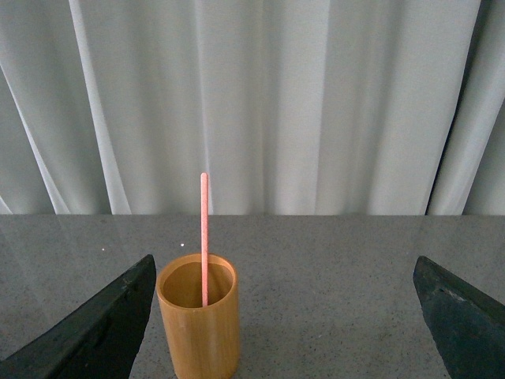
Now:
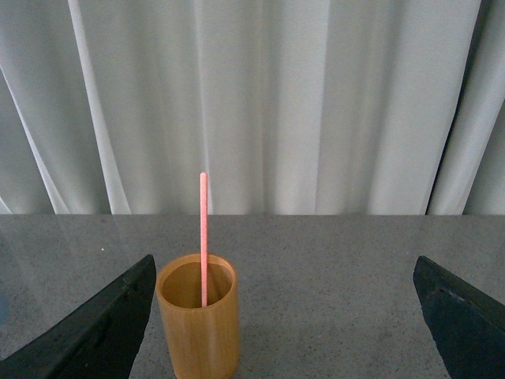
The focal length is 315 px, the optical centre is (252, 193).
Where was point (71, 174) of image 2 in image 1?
[71, 174]
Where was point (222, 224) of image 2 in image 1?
[222, 224]
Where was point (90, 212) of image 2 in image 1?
[90, 212]
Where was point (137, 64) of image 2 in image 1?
[138, 64]
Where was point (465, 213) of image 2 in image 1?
[464, 213]
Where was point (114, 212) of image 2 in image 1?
[114, 213]
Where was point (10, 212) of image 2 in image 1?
[11, 212]
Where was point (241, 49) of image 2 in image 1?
[241, 50]
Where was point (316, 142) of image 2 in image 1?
[316, 142]
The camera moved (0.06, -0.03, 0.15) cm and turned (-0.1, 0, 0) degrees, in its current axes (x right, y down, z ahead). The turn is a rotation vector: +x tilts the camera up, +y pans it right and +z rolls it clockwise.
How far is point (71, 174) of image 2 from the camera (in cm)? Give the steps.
Match in image 1: (71, 174)
Lens distortion: small
Corrected for the turn = (71, 174) rotated by (0.1, 0, 0) degrees = (71, 173)
Disparity in y = 173 − 174 = -1 px, too small to triangulate
Depth by eye ≈ 61.1 cm
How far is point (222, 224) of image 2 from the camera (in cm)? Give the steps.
Match in image 1: (222, 224)
Lens distortion: small
Corrected for the turn = (222, 224) rotated by (0.1, 0, 0) degrees = (222, 223)
Disparity in y = 223 − 224 = -1 px, too small to triangulate
Depth by eye ≈ 61.5 cm
